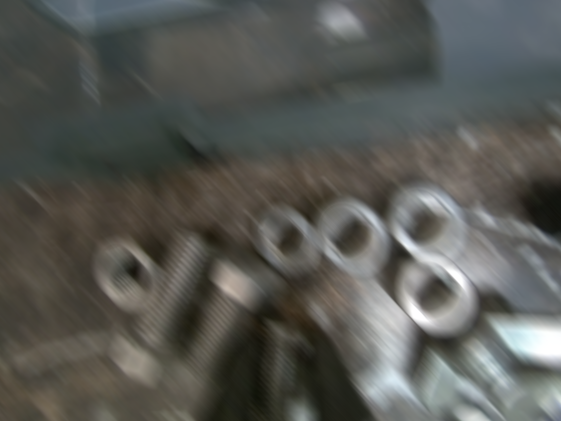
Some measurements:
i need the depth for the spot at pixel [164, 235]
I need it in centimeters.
11
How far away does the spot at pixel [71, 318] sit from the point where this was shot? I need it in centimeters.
11
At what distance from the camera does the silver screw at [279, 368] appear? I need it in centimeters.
9
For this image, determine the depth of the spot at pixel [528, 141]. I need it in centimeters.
9
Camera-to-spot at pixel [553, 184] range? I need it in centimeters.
9
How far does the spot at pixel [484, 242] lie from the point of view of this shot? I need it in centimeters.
9
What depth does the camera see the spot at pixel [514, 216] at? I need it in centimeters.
9
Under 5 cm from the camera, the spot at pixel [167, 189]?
no
